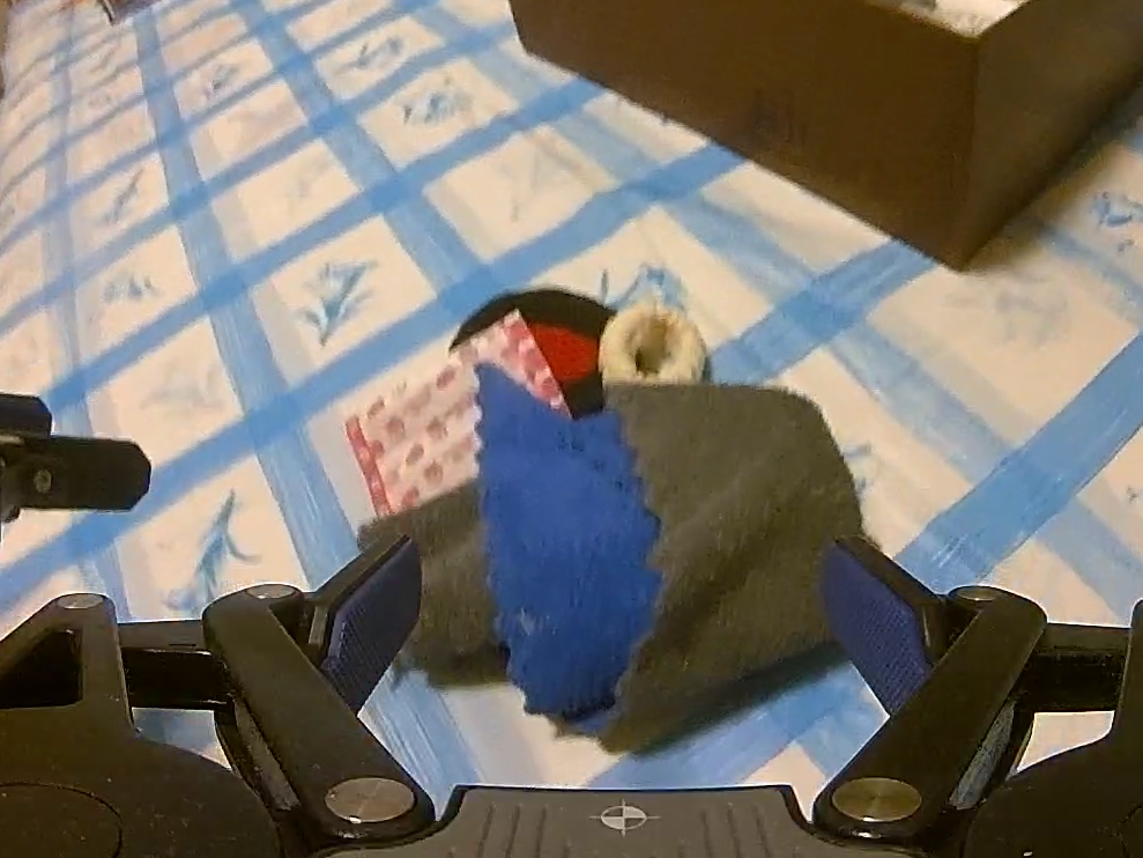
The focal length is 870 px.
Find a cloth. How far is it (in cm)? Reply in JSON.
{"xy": [639, 553], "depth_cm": 25.3}
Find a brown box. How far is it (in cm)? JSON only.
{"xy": [935, 130], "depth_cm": 31.8}
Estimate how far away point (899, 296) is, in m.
0.358
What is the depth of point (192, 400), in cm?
39.7
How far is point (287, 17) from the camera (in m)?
0.699
